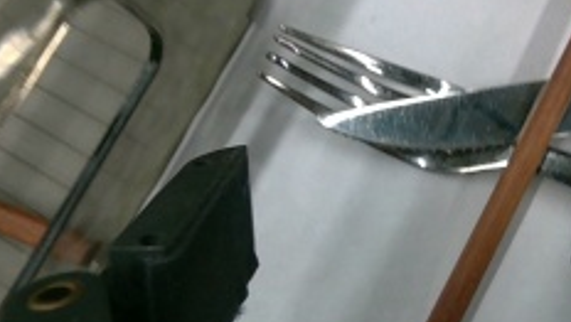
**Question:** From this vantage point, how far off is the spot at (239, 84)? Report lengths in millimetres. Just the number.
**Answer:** 156

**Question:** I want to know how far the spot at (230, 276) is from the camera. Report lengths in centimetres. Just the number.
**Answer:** 9.0

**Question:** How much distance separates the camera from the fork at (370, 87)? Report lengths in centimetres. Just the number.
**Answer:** 14.4

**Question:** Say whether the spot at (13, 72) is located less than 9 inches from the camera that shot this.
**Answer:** Yes

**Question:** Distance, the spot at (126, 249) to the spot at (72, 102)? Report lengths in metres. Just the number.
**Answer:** 0.108

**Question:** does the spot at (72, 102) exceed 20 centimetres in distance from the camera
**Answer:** No

